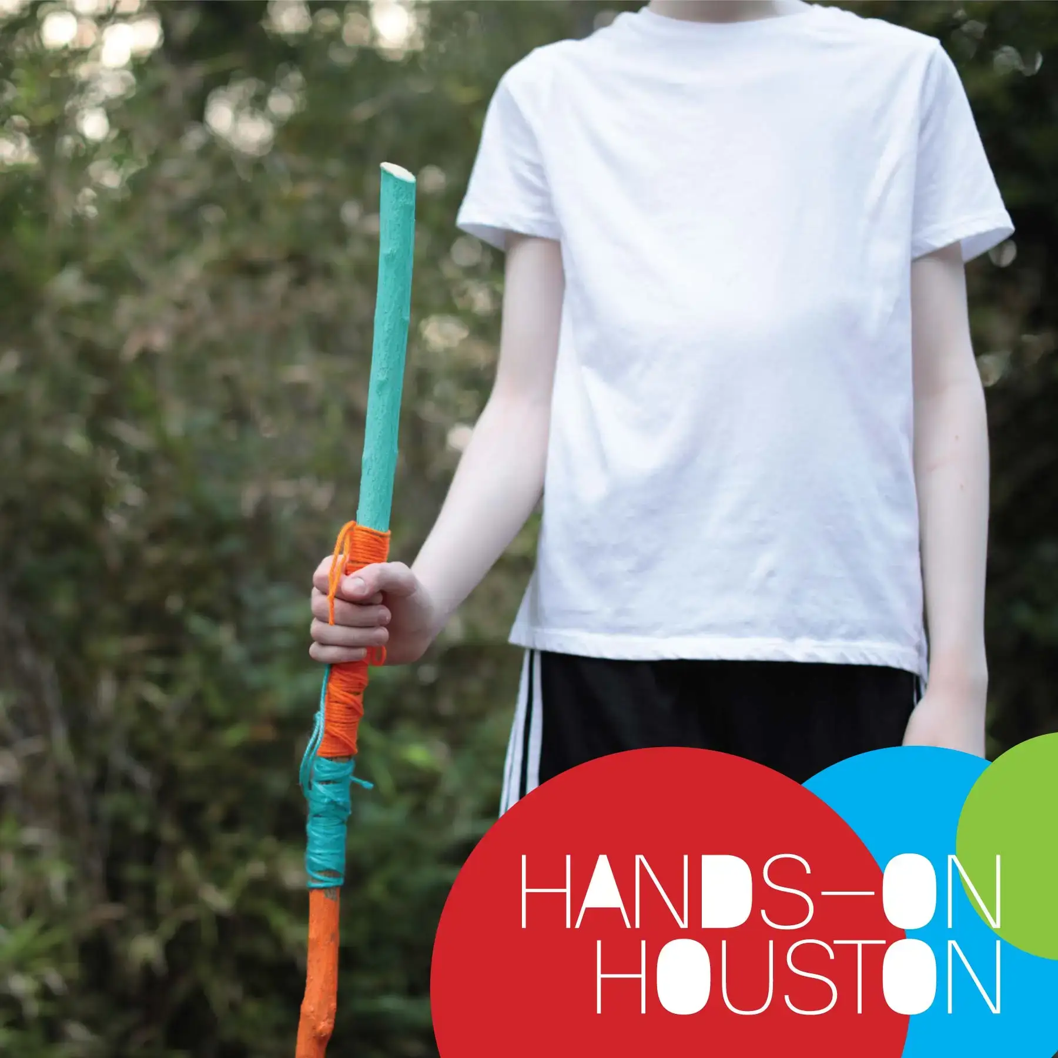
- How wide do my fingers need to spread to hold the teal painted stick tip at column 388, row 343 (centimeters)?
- That'd be about 2.4 cm.
